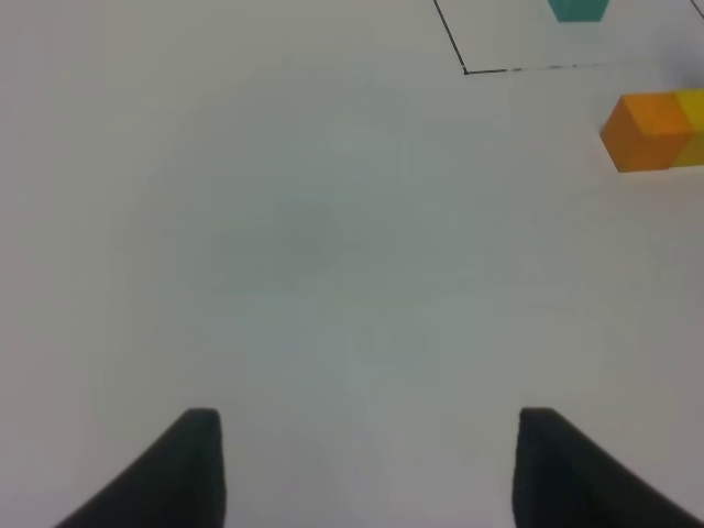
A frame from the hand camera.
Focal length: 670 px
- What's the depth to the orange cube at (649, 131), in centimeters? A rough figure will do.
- 45 cm.
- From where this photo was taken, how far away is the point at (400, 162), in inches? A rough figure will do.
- 19 in.
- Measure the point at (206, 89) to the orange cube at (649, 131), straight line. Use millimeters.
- 316 mm.
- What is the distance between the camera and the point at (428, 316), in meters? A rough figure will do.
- 0.40 m.
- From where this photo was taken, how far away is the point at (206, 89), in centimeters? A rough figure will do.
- 50 cm.
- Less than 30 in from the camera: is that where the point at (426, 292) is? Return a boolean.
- True
